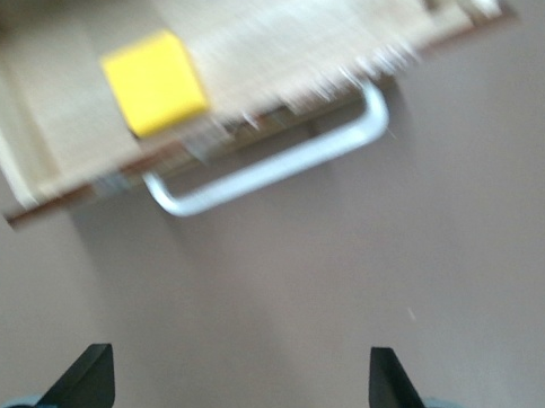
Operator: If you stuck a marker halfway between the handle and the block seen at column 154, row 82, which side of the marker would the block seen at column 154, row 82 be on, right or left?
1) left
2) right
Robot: 1)
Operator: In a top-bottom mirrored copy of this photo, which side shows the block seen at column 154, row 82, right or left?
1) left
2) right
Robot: 1)
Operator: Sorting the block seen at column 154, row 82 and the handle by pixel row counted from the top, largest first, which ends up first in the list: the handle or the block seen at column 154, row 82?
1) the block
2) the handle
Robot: 2)
